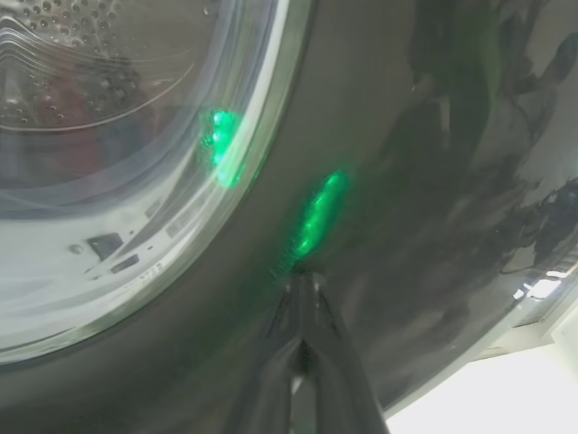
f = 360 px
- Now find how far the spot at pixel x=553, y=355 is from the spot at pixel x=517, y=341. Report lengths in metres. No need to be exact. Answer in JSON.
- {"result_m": 0.22}
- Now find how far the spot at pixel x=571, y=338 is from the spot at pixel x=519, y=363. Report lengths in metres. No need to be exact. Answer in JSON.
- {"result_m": 0.37}
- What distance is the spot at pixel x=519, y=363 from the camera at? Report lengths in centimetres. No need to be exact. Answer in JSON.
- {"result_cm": 219}
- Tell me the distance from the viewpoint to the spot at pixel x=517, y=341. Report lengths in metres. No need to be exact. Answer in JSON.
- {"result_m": 2.29}
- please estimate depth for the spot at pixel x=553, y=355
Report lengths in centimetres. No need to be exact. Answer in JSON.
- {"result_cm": 219}
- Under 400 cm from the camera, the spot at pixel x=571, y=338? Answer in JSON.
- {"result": true}
